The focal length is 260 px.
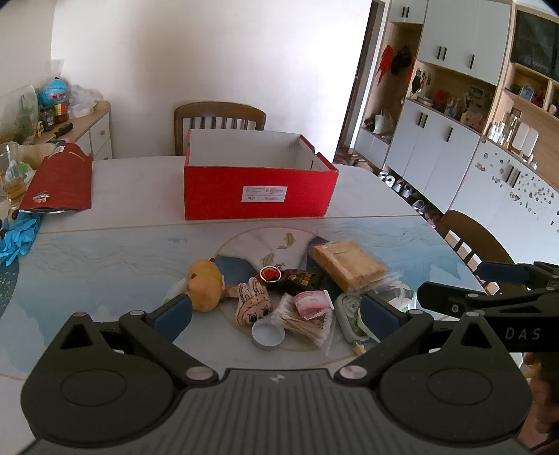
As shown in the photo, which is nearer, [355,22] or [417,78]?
[355,22]

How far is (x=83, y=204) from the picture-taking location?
1.392 feet

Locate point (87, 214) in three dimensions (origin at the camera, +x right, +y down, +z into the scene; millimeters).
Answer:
(-369, -36, 416)

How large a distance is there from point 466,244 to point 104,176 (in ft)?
3.418

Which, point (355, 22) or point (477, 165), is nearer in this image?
point (355, 22)

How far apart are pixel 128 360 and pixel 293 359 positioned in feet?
0.861

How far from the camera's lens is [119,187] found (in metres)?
0.503

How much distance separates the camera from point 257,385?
55 mm

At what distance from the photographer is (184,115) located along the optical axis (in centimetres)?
110.4

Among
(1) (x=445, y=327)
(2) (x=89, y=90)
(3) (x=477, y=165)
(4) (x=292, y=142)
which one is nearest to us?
(1) (x=445, y=327)

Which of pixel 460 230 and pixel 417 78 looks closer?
pixel 460 230

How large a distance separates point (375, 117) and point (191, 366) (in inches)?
133.19

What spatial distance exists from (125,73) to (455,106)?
2719 mm

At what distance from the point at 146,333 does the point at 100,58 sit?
135.8cm

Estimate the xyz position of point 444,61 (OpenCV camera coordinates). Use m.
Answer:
(1.529, -1.555, 1.618)

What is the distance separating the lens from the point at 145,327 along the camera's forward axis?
0.081 metres

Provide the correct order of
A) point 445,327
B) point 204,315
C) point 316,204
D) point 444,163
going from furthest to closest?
1. point 444,163
2. point 316,204
3. point 204,315
4. point 445,327

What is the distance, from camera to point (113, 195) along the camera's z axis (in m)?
0.477

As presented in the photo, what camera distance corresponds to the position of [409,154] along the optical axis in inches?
90.79

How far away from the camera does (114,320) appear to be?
10.79 inches

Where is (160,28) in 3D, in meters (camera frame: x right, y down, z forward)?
(-0.523, -0.920, 0.824)

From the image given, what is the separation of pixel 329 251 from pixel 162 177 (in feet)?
1.361

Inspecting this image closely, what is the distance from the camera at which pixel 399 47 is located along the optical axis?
233.0 centimetres
